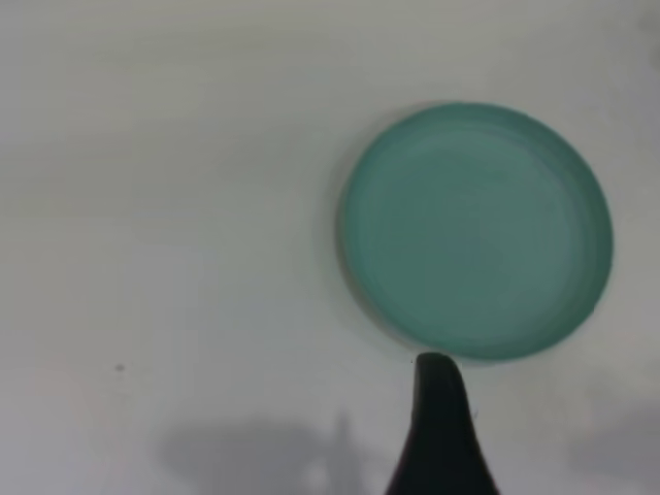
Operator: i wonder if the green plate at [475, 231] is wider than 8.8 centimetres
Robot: yes
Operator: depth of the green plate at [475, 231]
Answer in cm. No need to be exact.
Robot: about 48 centimetres
